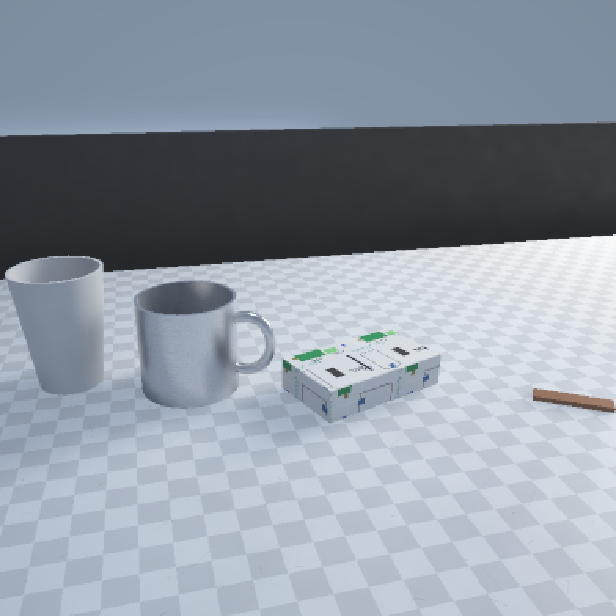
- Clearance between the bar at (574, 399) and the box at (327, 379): 84 millimeters
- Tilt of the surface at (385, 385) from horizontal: 90°
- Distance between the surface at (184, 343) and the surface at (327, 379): 124 millimeters
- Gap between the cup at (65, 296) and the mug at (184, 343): 31 millimeters
